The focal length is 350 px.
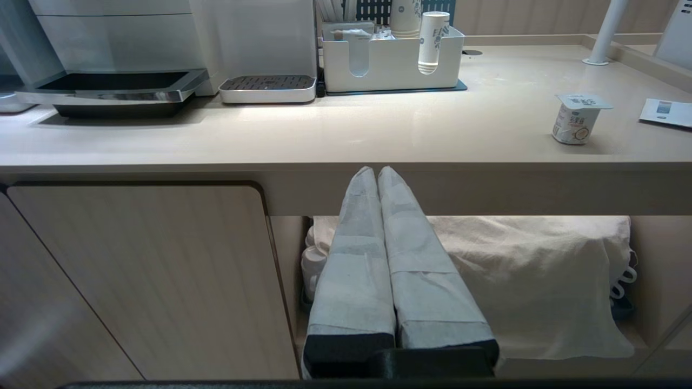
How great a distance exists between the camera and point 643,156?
1.641 feet

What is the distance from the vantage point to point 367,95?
28.44 inches

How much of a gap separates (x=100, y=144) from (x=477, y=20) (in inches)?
39.23

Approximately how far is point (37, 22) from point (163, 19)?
0.27 m

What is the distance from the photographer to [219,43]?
2.303 feet

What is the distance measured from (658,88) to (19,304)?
1.40m

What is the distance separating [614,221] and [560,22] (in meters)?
0.60

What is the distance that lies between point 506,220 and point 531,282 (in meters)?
0.15

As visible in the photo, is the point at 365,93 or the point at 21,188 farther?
the point at 365,93

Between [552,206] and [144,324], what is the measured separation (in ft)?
2.69

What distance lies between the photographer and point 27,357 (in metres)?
0.86

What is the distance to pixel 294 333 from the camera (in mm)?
808

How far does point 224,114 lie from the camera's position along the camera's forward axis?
65.4 centimetres

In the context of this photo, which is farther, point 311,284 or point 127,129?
point 311,284

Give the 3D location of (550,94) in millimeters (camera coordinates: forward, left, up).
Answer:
(708, -415, 211)

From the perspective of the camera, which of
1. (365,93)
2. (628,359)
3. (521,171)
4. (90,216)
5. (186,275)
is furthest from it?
(628,359)

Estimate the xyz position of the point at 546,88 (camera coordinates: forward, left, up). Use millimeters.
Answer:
(738, -426, 234)

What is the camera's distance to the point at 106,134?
0.60 m

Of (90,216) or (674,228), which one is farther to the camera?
(674,228)

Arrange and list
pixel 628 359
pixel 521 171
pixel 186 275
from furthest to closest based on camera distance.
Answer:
1. pixel 628 359
2. pixel 186 275
3. pixel 521 171

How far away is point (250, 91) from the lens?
0.68 m

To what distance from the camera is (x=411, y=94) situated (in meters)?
0.72

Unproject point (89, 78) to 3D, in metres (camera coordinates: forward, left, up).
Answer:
(0.681, 0.495, 0.235)
